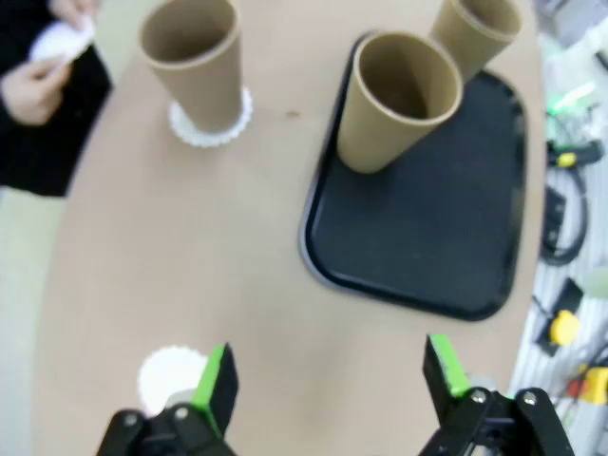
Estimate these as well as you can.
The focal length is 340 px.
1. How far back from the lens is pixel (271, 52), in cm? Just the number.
39.7
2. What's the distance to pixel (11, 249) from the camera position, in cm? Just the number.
114.1
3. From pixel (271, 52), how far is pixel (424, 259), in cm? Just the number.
31.4
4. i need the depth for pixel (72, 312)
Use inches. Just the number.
13.5
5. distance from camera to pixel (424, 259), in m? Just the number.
0.372
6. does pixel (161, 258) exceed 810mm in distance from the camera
No.
